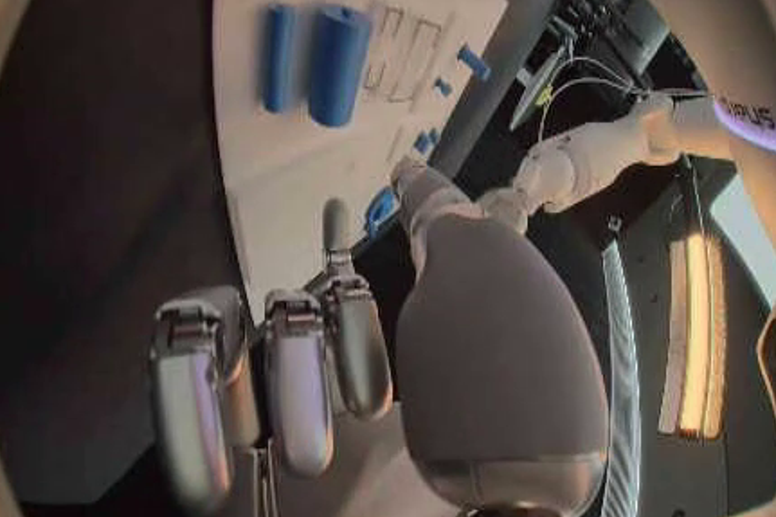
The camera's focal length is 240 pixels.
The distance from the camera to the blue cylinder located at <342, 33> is 107 mm.
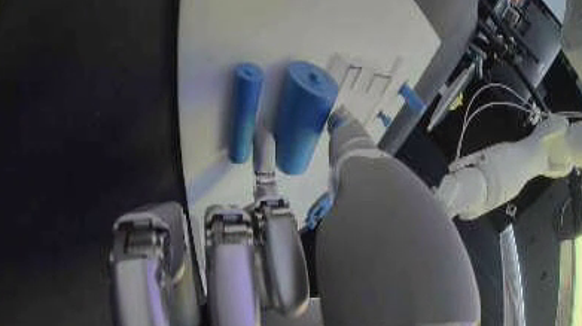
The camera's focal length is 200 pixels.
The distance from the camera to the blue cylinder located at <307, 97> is 106 mm.
